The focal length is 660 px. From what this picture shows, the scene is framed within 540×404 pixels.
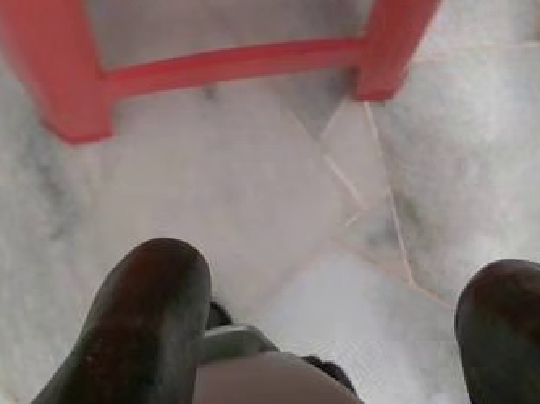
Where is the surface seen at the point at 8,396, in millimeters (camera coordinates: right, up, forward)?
(-239, -178, 593)

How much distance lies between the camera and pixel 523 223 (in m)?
0.65

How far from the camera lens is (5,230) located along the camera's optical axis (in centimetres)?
60.6

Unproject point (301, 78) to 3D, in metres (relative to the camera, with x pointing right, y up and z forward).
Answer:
(0.030, 0.117, 0.645)

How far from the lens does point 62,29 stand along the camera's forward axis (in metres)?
0.41

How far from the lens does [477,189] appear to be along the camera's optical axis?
65.0 centimetres

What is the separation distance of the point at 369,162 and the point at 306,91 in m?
0.09

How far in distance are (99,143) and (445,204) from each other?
33.5cm

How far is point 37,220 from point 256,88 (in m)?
0.24

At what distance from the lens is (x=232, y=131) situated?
63.5 cm

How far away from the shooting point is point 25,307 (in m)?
0.60

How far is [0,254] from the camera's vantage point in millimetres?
604

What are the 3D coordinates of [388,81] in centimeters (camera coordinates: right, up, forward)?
(10.3, 10.4, 58.7)

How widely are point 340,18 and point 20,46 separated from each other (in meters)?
0.33

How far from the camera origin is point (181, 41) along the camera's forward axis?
2.111ft

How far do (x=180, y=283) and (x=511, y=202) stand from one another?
2.022ft

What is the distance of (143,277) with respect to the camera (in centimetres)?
8.8

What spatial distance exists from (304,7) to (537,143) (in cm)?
26.7
